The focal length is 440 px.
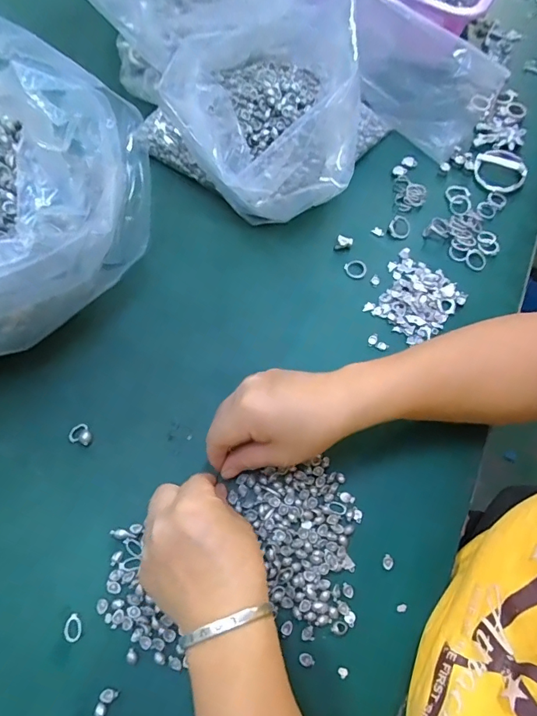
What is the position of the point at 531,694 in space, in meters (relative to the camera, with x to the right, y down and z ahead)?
(0.121, 0.156, 0.171)

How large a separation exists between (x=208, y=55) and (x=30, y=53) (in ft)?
0.701

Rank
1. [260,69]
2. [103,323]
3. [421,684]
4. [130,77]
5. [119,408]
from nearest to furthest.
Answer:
[421,684] → [119,408] → [103,323] → [260,69] → [130,77]

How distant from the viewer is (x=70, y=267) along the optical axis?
0.353 metres

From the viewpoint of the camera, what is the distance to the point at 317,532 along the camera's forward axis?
0.324 metres

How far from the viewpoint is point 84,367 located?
15.96 inches

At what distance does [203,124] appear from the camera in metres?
0.449

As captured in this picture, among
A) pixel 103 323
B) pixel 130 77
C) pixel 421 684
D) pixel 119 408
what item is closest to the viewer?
pixel 421 684

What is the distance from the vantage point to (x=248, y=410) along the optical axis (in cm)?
29.5

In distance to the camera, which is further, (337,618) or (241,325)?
(241,325)

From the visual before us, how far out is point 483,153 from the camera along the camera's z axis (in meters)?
0.510

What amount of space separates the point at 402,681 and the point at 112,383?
1.096ft

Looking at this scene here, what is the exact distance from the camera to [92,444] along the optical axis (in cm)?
37.0

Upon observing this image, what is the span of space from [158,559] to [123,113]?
1.105 feet

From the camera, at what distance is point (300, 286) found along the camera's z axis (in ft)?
1.455

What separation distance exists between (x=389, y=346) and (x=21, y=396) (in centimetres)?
32.3

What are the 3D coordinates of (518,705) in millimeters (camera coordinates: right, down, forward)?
(117, 163, 172)

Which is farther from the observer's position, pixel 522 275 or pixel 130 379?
pixel 522 275

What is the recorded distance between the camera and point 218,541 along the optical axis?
257mm

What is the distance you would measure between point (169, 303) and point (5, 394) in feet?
0.521

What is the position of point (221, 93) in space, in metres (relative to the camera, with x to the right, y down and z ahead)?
(-0.041, -0.246, 0.463)

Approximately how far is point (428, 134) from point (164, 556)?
53.0 centimetres

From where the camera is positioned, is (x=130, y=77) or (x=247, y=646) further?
(x=130, y=77)
